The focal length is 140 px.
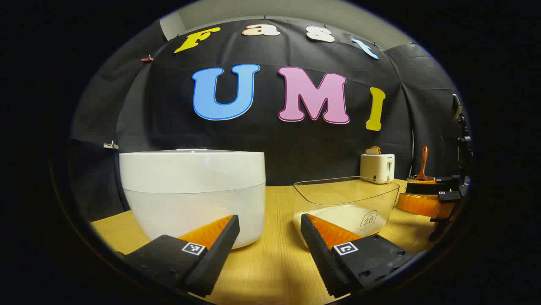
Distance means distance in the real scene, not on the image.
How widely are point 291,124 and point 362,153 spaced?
17.71 inches

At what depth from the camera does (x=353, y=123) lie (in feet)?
1.930

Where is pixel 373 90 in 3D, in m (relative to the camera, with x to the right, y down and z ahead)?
(0.597, -0.439, 0.520)

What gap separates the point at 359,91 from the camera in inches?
21.13

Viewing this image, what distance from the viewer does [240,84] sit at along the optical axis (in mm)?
507

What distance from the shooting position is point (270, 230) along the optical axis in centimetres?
27.3

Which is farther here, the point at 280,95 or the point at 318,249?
the point at 280,95

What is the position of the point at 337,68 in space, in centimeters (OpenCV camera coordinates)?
(36.3, -54.0, 51.0)

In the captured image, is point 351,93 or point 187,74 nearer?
point 187,74

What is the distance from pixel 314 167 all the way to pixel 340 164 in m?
0.159

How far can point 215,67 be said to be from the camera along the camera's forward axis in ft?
1.546

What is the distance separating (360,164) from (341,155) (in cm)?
16.9

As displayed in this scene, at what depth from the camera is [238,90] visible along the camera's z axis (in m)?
0.513

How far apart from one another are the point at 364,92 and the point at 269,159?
2.219ft

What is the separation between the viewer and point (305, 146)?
0.619 m

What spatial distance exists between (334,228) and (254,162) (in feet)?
0.446

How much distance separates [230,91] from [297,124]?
0.342m

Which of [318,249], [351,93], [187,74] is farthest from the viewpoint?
[351,93]

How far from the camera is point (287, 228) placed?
28.3 cm

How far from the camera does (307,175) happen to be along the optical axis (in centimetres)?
66.4

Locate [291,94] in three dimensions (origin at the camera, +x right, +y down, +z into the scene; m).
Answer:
(0.095, -0.316, 0.530)

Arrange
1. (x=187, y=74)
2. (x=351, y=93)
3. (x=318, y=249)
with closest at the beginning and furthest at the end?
1. (x=318, y=249)
2. (x=187, y=74)
3. (x=351, y=93)

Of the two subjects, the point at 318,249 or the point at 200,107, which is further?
the point at 200,107
